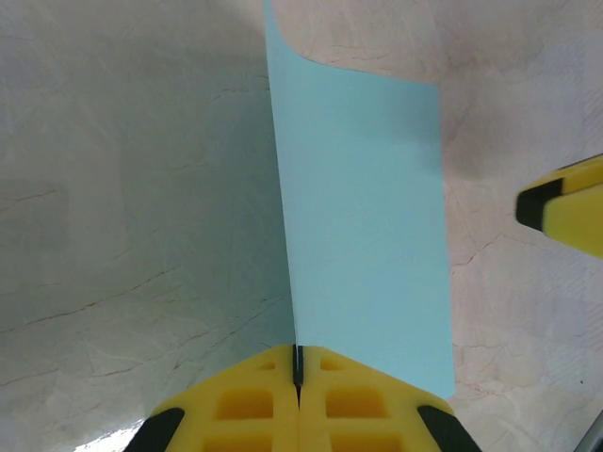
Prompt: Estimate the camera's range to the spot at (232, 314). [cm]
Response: 13.8 centimetres from the camera.

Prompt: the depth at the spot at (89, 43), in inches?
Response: That's 4.2 inches.

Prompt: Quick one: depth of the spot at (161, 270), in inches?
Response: That's 4.8 inches.

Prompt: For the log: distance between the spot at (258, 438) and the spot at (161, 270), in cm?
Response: Roughly 7.9 centimetres in a straight line.

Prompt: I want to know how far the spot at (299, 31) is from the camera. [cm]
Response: 15.4 centimetres from the camera.

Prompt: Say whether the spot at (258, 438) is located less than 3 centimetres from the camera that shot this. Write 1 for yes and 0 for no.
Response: 0

